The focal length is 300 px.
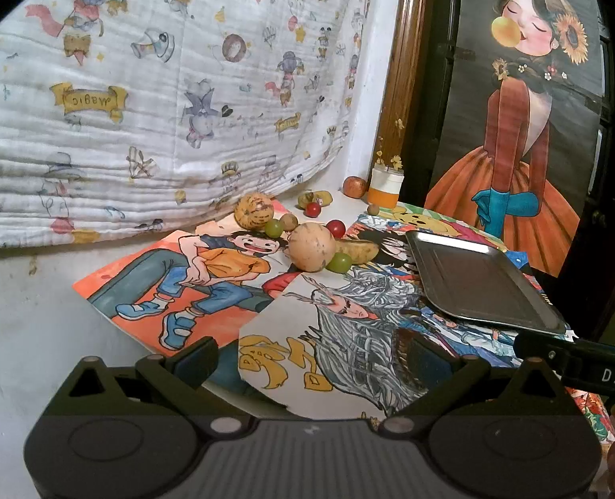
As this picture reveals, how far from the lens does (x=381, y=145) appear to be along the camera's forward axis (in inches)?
30.57

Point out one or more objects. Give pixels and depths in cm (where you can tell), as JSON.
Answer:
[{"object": "round tan melon", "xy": [311, 251], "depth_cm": 30.1}, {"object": "table", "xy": [39, 322]}, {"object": "green grape", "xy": [338, 263], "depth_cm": 32.9}, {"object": "striped melon", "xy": [254, 210], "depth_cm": 39.2}, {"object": "yellow banana", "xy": [359, 251], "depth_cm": 35.3}, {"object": "red cherry tomato", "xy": [336, 228]}]

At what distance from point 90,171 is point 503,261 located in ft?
1.984

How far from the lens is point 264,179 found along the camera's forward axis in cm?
44.3

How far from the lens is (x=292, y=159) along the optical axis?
1.676 ft

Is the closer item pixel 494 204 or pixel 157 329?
pixel 157 329

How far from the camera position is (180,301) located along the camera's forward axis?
22.3 cm

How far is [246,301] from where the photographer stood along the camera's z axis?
0.244 metres

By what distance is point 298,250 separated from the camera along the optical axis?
306 millimetres

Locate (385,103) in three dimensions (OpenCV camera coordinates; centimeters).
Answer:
(21.7, -41.3, 73.9)

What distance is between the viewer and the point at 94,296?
0.193 meters

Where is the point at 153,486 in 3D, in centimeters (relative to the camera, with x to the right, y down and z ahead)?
(-2.8, 4.1, 3.4)

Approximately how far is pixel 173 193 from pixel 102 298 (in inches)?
5.24

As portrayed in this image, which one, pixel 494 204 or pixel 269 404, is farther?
pixel 494 204

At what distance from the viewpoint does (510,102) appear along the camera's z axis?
2.402ft

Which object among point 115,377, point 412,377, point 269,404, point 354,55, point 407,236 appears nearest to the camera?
point 115,377

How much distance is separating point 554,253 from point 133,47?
1.216m

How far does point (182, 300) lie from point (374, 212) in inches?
19.56
